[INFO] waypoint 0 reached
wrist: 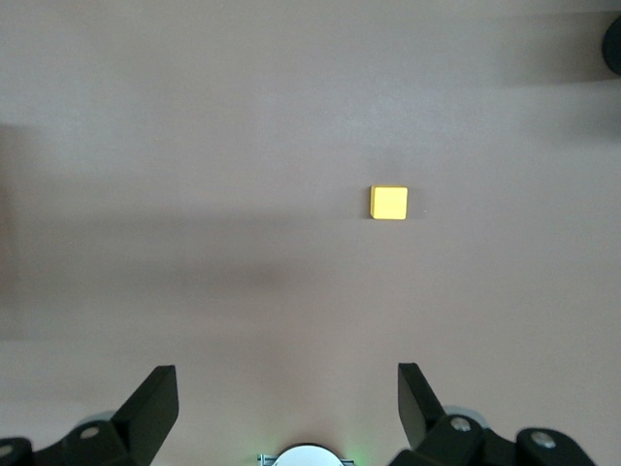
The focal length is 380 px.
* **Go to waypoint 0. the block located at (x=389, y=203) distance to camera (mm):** 581
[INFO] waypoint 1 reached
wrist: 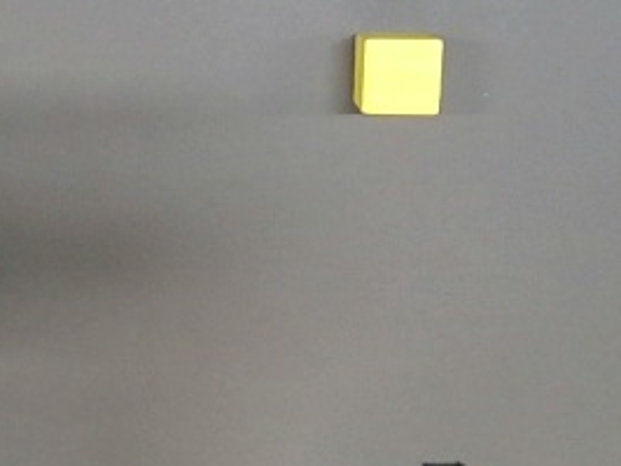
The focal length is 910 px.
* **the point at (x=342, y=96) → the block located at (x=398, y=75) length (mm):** 58
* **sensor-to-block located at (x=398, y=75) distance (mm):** 580
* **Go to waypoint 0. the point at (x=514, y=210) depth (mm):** 620
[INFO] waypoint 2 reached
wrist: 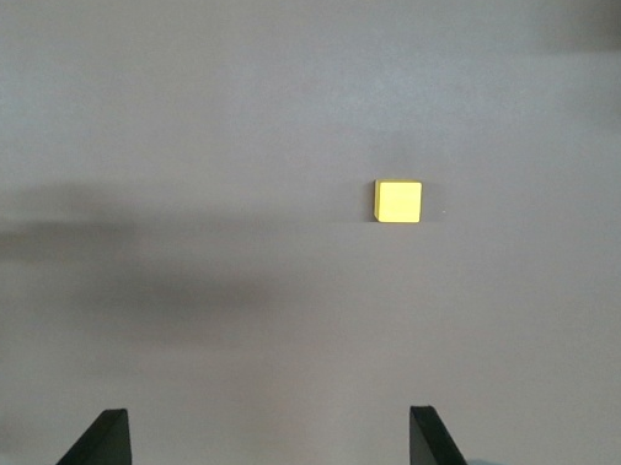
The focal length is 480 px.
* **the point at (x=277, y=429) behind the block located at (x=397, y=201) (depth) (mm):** 106
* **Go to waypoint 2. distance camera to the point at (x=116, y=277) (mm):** 651
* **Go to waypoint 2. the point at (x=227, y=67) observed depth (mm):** 600
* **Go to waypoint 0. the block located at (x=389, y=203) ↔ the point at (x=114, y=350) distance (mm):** 567
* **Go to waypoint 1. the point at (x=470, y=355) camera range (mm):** 687
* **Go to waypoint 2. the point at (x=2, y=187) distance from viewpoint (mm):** 631
